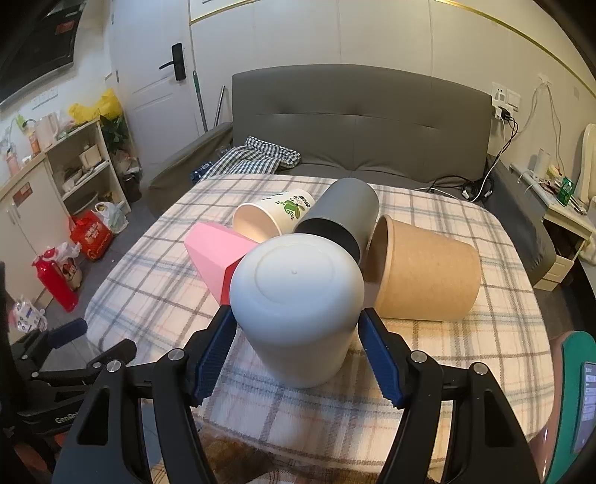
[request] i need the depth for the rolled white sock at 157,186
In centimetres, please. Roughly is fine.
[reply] I can't answer that: there isn't a rolled white sock in the photo.
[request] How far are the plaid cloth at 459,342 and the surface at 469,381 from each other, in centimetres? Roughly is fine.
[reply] Straight line: 14 cm.
